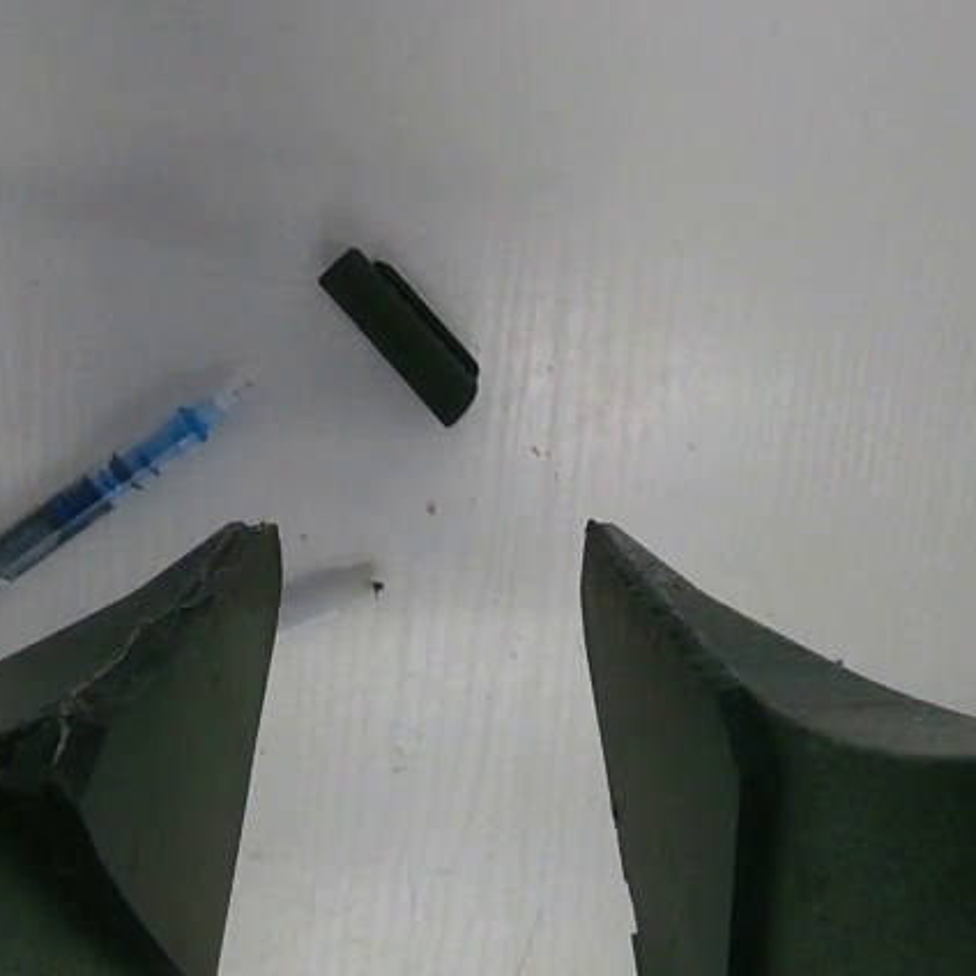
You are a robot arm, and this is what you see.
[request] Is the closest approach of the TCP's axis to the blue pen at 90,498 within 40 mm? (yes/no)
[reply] no
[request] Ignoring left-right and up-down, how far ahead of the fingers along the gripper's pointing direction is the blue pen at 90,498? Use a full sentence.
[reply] In the gripper's forward direction, the gap from the tips to the blue pen at 90,498 measures 27 mm.
